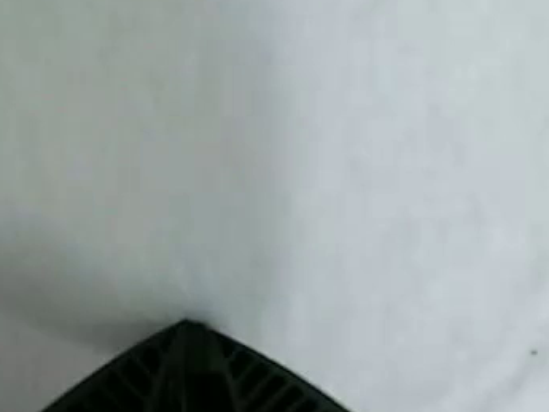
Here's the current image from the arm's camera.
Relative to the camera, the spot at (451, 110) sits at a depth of 5.2 inches.
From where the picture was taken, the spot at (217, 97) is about 5.0 inches away.
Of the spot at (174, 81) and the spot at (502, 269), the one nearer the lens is the spot at (174, 81).
